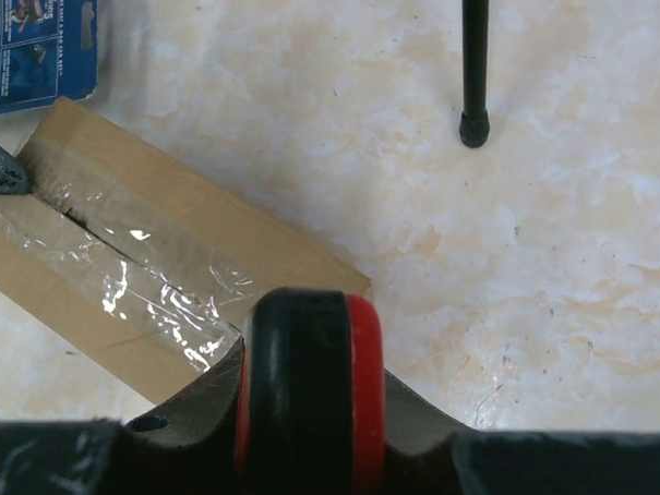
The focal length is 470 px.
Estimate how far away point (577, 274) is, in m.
0.298
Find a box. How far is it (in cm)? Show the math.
Location: (134, 255)
Opposite edges: (96, 360), (217, 186)
Size in pixels = √((217 − 96)² + (360 − 186)²) = 212 px
Actual size ≈ 9.4 cm
Distance from the camera = focal length × actual size / size in pixels = 470 × 9.4 / 212 = 20.8 cm
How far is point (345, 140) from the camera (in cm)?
33.0
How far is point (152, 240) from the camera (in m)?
0.208
